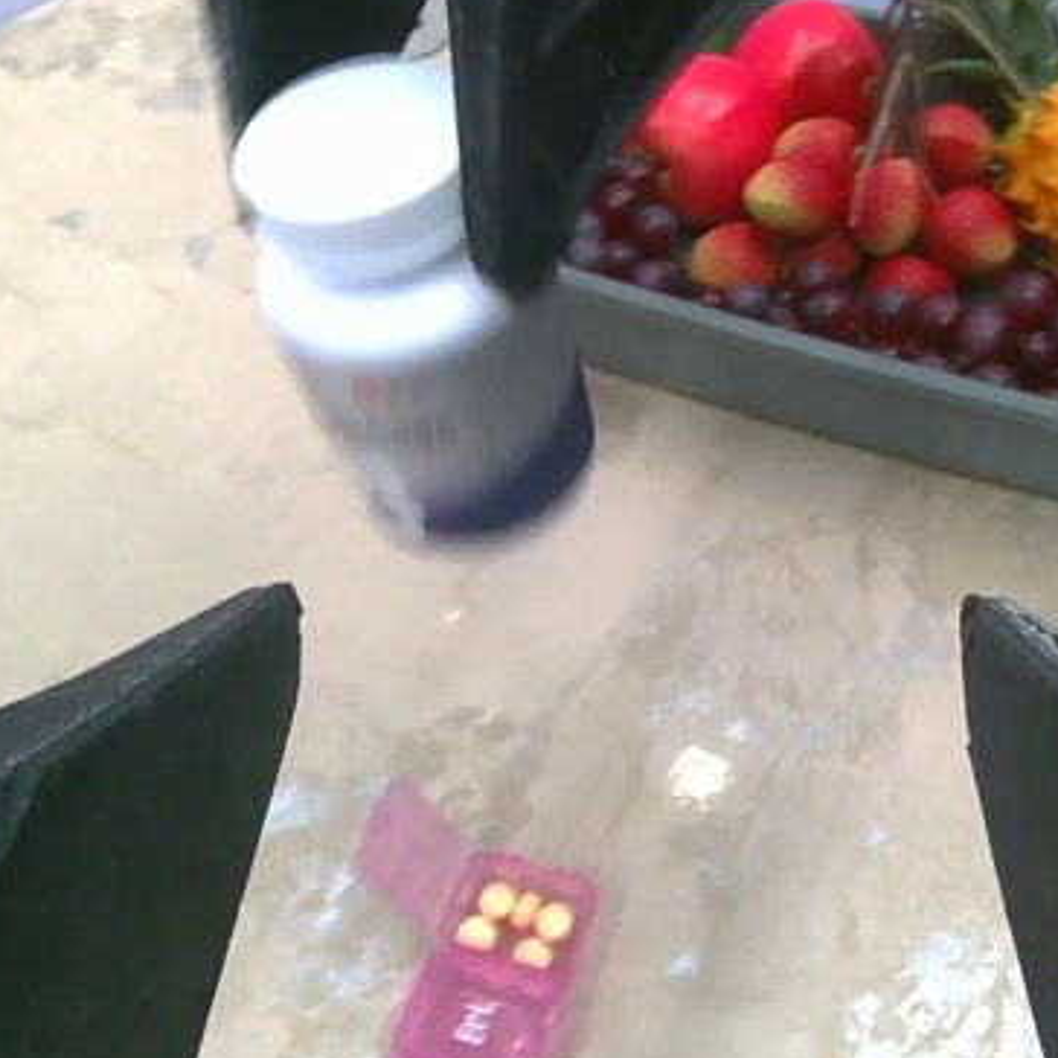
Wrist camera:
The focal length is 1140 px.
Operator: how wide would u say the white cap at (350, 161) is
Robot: 3.2 cm.
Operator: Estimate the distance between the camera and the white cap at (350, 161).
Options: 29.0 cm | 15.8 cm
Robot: 15.8 cm
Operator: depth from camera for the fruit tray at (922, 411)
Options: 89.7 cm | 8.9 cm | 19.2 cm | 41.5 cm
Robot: 41.5 cm
